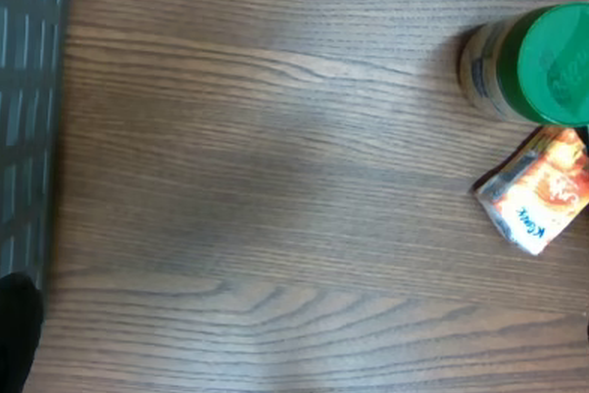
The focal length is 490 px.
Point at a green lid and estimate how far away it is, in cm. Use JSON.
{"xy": [565, 57], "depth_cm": 25.2}
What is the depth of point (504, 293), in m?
0.352
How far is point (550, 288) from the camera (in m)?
0.354
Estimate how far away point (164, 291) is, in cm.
34.0
